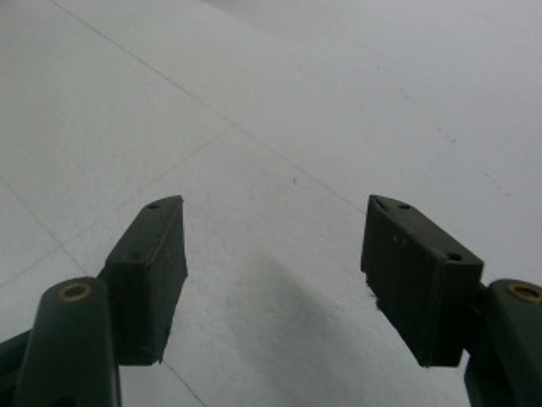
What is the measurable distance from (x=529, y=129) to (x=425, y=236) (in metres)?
0.170

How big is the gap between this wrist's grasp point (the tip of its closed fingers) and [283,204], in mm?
41

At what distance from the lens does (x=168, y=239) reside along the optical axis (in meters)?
0.082

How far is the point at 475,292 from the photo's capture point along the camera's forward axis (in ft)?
0.231

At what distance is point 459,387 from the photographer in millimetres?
121

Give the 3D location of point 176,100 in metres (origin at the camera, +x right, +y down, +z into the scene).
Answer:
(-0.047, -0.051, 0.182)

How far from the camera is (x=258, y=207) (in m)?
0.151

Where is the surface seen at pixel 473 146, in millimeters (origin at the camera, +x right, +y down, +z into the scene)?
(100, -28, 190)

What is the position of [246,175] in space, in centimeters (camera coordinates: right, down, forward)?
(-1.1, -1.2, 16.0)

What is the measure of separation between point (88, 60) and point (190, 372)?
169 mm

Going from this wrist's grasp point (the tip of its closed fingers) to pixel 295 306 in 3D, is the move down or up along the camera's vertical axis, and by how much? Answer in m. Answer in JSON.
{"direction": "down", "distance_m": 0.029}

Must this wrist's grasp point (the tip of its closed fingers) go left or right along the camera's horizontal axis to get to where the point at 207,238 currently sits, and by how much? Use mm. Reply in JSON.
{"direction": "left", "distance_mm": 24}

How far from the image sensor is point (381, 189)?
16.6 cm

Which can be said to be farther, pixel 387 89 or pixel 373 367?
pixel 387 89

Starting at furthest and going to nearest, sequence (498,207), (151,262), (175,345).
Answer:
(498,207) → (175,345) → (151,262)

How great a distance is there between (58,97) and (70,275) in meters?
0.098

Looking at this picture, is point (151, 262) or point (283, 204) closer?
point (151, 262)

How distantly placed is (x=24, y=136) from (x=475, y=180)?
0.674ft

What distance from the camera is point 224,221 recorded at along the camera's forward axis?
145 millimetres

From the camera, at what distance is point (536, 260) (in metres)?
0.155

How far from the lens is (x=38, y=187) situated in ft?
0.465

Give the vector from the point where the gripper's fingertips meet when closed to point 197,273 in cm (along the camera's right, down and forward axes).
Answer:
(-2.6, 1.9, 1.8)

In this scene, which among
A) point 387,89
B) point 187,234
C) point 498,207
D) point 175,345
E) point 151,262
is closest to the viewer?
point 151,262

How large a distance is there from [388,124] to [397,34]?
90 mm

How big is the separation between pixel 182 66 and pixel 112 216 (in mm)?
100

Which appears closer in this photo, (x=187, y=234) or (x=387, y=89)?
(x=187, y=234)

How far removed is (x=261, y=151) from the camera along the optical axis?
169 millimetres
